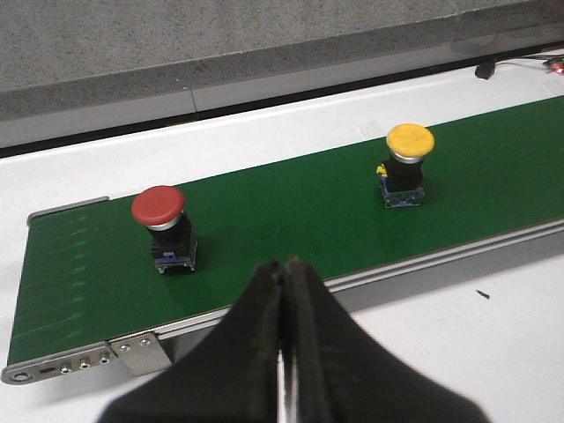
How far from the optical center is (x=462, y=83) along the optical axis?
0.638 meters

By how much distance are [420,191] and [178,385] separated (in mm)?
355

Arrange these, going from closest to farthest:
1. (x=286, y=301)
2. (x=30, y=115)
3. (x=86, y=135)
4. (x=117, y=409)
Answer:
(x=117, y=409) → (x=286, y=301) → (x=30, y=115) → (x=86, y=135)

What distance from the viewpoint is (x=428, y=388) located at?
6.4cm

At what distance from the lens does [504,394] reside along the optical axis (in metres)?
0.353

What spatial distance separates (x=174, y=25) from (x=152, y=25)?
0.100 feet

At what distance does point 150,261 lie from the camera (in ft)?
1.235

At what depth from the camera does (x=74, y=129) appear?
588mm

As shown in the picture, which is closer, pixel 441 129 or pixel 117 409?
pixel 117 409

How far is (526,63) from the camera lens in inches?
26.07

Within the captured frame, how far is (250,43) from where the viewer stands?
0.556 m

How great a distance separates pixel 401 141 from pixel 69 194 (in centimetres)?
40.0

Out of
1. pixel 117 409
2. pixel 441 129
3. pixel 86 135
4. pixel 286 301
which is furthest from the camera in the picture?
pixel 86 135

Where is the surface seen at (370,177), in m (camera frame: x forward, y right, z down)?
(0.426, 0.087, -0.014)

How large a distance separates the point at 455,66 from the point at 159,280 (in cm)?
53.8

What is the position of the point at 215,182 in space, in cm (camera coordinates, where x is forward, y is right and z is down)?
(43.5, -6.8, -0.9)

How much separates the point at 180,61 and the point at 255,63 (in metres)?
0.095

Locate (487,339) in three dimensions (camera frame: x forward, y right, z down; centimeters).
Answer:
(38.4, 18.1, 13.0)

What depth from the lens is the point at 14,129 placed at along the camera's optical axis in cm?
56.4

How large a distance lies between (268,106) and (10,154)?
1.175 ft

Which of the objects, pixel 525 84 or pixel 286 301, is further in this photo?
pixel 525 84

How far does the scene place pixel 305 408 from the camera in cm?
7.1
